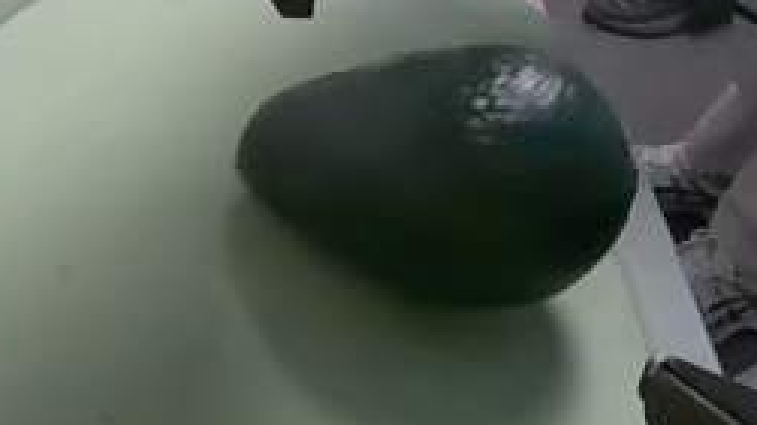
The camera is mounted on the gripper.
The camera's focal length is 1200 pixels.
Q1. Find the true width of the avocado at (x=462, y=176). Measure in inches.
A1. Just about 2.3 inches.

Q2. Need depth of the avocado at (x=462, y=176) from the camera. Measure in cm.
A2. Close to 26.3 centimeters.

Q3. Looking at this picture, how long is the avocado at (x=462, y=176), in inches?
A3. My estimate is 3.6 inches.

